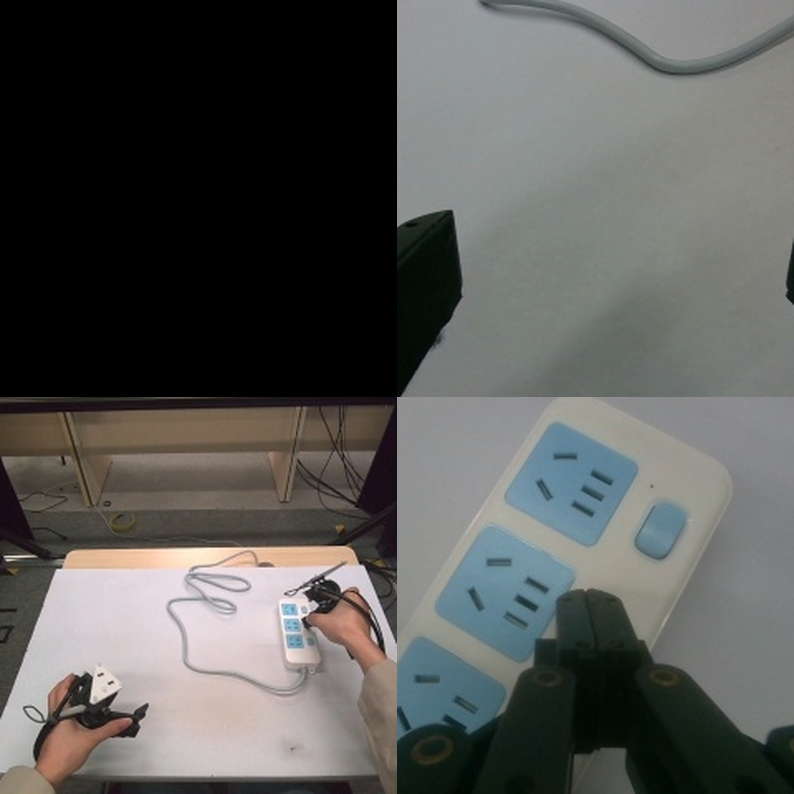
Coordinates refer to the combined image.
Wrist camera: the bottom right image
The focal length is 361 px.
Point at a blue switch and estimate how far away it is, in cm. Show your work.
Pixel: (662, 531)
Edges: (647, 555), (675, 505)
Size in pixels = sqrt((675 - 647)^2 + (555 - 505)^2) = 57 px
True size ≈ 1.9 cm
Depth = focal length * true size / size in pixels = 361 * 1.9 / 57 = 12.0 cm
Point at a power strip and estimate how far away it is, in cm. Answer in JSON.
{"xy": [593, 521], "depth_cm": 11.5}
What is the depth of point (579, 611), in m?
0.085
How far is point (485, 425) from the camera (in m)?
0.154
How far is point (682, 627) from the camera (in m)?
0.140
